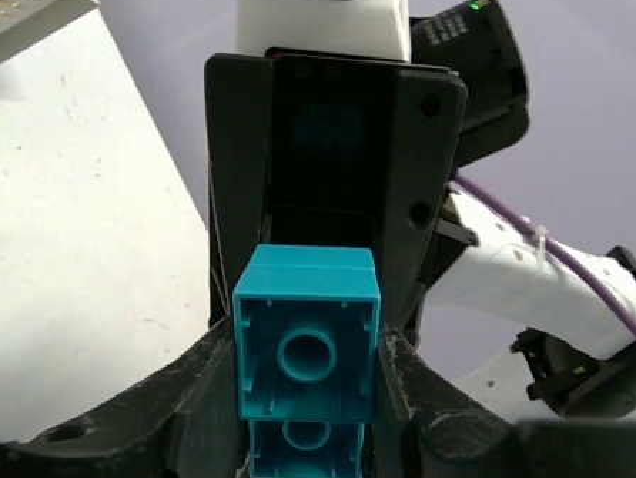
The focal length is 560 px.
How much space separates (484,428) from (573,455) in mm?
46

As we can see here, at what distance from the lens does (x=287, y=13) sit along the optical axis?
0.18 metres

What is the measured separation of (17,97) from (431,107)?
0.47 meters

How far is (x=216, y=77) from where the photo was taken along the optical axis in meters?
0.17

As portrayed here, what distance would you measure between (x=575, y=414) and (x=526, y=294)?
141mm

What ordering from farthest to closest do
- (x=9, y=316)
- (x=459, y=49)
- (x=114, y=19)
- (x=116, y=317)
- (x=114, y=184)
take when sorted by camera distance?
1. (x=114, y=19)
2. (x=114, y=184)
3. (x=116, y=317)
4. (x=9, y=316)
5. (x=459, y=49)

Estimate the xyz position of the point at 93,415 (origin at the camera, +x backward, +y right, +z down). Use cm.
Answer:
(-8.2, -3.3, 2.6)

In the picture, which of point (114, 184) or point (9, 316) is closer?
point (9, 316)

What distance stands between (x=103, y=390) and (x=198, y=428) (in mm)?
425

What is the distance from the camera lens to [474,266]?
0.33 metres

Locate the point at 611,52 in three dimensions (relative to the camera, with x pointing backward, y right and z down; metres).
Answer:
(-0.697, 0.365, -0.232)

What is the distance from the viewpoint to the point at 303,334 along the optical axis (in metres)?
0.12

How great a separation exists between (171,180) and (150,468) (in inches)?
28.29

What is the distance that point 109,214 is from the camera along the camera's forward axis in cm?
58.3

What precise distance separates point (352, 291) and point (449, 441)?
0.05 meters

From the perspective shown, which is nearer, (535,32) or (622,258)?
(622,258)

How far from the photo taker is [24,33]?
0.46 meters

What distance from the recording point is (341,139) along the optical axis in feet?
0.62

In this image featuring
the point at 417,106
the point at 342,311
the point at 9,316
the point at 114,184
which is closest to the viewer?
the point at 342,311

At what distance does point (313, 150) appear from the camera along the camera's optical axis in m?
0.19

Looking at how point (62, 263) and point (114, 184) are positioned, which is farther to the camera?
point (114, 184)

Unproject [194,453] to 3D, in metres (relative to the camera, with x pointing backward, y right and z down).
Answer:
(-0.083, -0.019, 0.032)

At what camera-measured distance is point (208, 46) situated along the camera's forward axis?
80.0 cm
